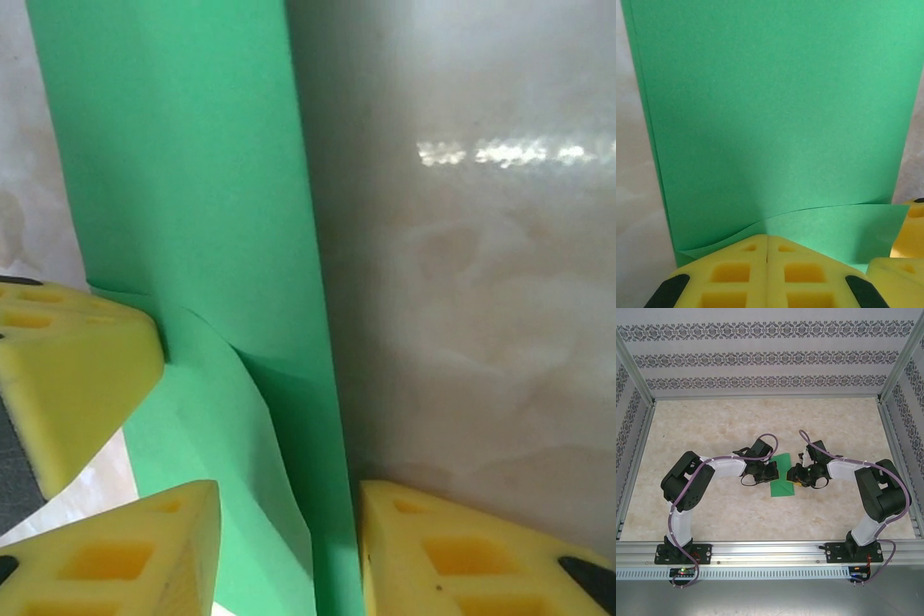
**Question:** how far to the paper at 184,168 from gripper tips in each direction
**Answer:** left: 2.0 centimeters, up: 5.5 centimeters and forward: 3.2 centimeters

